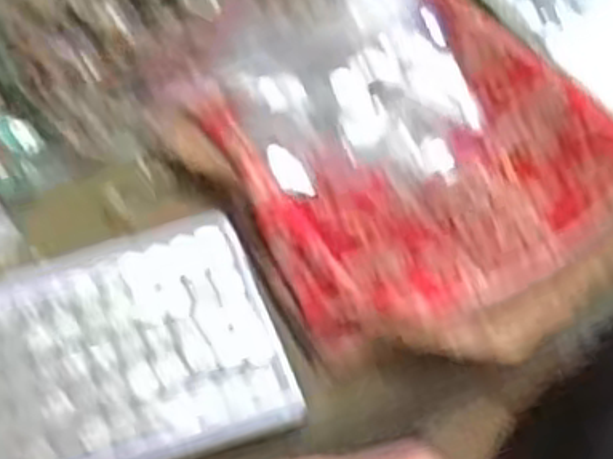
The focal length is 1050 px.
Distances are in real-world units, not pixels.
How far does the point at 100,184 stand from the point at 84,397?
10.6 centimetres

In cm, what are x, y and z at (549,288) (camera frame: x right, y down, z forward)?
(10.3, 2.5, 45.2)

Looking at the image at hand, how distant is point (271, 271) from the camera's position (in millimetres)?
450

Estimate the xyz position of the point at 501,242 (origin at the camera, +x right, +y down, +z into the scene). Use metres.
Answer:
(0.083, 0.005, 0.455)

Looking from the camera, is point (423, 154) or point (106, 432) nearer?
point (106, 432)

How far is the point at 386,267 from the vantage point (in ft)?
1.47

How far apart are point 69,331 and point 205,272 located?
61 mm

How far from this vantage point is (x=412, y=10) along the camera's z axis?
19.67 inches

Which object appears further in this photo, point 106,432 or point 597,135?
point 597,135

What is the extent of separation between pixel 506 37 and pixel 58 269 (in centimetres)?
24.0

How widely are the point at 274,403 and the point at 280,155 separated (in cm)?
11.5

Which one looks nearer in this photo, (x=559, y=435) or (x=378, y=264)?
(x=378, y=264)

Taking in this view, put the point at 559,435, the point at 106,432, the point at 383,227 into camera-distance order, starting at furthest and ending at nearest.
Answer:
the point at 559,435
the point at 383,227
the point at 106,432

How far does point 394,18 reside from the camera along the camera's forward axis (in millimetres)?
497

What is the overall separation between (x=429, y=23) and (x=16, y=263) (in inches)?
8.89

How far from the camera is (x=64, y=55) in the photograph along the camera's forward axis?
1.601 feet

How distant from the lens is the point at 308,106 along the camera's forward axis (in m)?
0.48

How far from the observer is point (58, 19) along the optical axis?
1.599 feet

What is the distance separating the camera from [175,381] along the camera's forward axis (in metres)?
0.42

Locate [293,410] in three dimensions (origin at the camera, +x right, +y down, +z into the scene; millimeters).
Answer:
(-5, 72, 420)

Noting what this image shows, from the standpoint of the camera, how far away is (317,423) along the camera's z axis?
0.42 m

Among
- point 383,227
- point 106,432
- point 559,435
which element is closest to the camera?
point 106,432
